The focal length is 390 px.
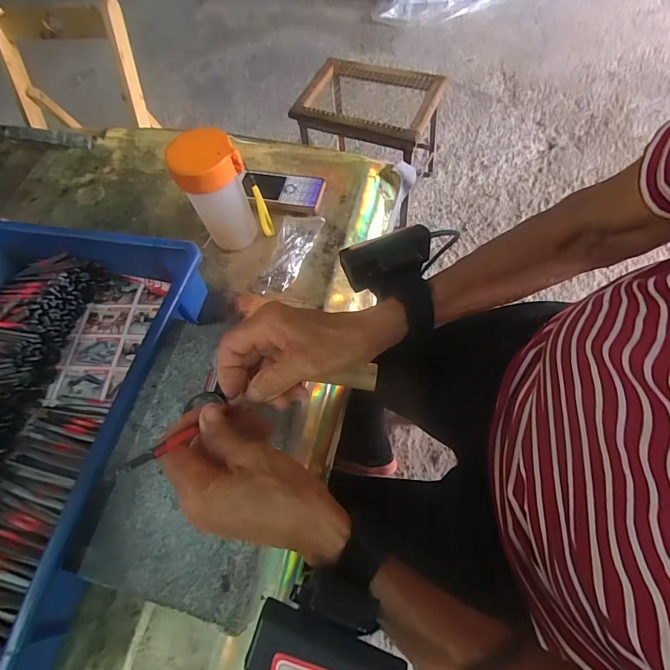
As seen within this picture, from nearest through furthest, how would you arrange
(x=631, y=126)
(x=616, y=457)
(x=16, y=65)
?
(x=616, y=457)
(x=16, y=65)
(x=631, y=126)

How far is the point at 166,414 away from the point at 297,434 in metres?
0.126

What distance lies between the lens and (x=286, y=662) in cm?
17.3

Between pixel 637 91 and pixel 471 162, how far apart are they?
0.638 m

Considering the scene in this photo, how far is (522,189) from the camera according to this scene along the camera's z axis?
119.8 centimetres

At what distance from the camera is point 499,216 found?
1.160 meters

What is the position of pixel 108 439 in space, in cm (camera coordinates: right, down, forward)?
(-20.0, 9.2, 34.3)

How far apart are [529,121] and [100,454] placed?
1.572 meters

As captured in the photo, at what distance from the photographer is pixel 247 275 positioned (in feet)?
1.594

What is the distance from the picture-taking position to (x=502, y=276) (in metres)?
0.296

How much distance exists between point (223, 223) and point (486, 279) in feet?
1.043

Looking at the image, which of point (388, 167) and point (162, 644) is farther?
point (388, 167)

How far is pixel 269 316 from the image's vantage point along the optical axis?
0.879 feet

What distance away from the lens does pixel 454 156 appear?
1.299 metres

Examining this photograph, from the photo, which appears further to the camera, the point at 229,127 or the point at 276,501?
the point at 229,127

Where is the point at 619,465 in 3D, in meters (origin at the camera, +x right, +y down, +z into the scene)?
(0.152, 0.070, 0.208)

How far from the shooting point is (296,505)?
0.691 feet

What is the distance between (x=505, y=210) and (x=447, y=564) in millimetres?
1089

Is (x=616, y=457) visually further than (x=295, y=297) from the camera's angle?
No

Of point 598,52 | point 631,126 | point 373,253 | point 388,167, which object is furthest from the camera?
point 598,52

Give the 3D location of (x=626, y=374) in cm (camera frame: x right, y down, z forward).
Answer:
(15.9, 2.2, 21.2)

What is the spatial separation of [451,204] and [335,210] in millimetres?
801

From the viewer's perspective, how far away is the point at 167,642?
31.8cm
